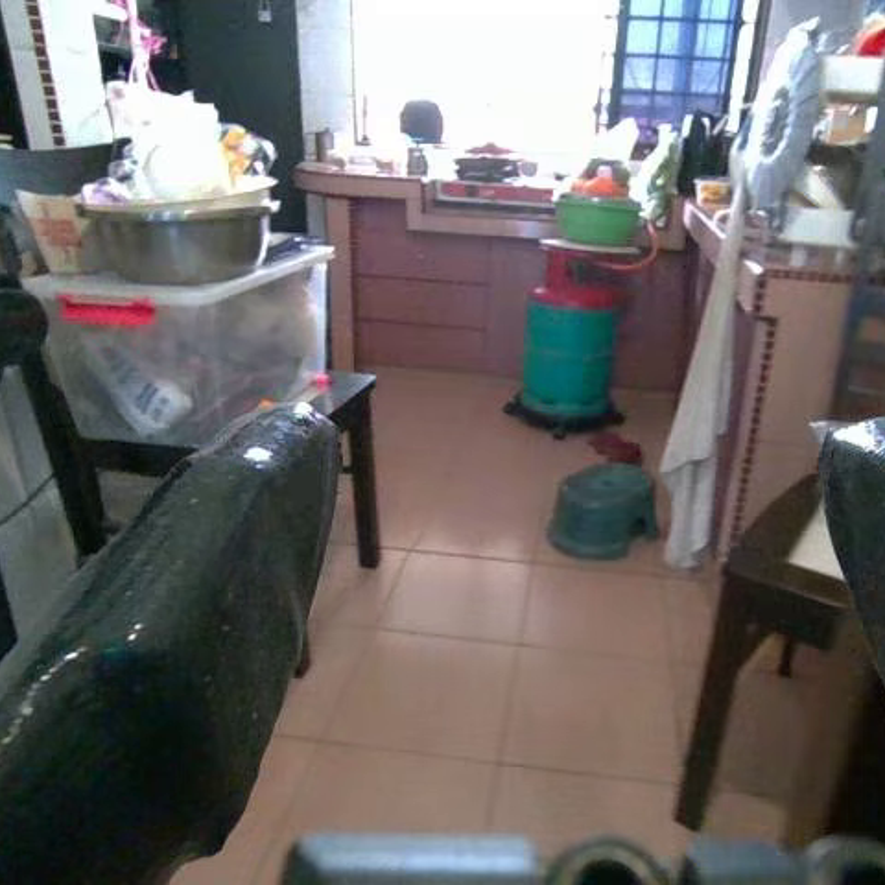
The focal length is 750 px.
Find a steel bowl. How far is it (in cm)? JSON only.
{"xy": [174, 247], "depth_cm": 103.3}
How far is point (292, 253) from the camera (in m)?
1.25
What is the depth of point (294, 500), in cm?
8.0
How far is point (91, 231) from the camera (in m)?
1.12
